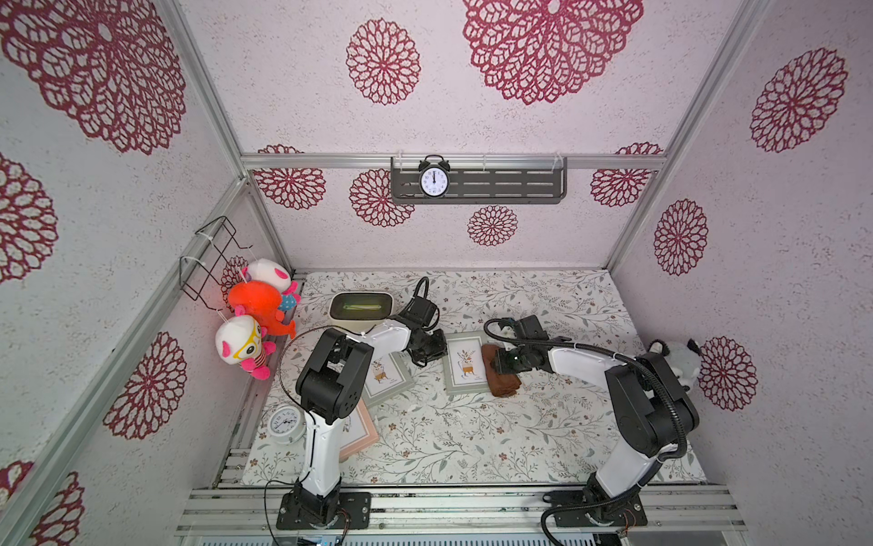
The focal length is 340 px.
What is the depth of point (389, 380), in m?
0.952
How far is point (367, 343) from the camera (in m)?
0.585
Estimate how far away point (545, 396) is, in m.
0.937
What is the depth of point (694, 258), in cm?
88.8
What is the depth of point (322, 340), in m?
0.574
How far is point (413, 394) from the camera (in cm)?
93.7
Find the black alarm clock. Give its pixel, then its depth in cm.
(433, 179), 91.3 cm
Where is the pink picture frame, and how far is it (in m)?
(359, 432), 0.862 m
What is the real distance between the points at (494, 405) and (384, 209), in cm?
68.6
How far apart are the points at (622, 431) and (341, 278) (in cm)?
97.6
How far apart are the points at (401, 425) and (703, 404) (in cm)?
77.0
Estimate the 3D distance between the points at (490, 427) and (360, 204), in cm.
76.7
